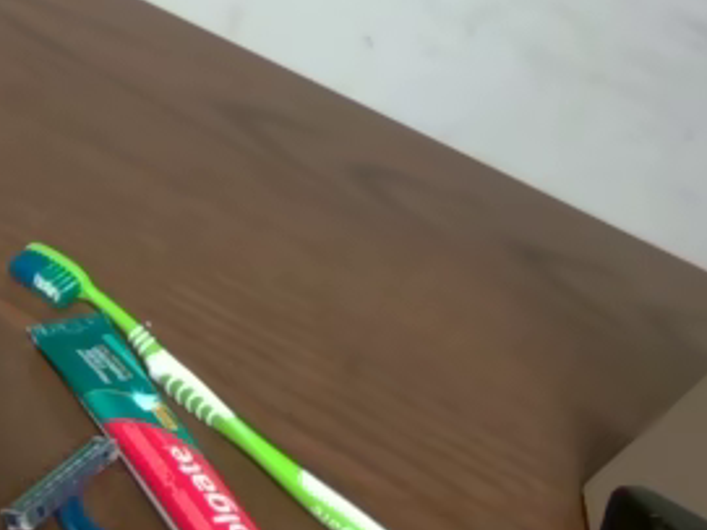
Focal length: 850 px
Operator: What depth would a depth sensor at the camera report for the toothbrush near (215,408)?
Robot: 30.7 centimetres.
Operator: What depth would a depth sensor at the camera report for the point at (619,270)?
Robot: 60.3 centimetres.
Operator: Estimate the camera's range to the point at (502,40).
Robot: 58.3 centimetres.
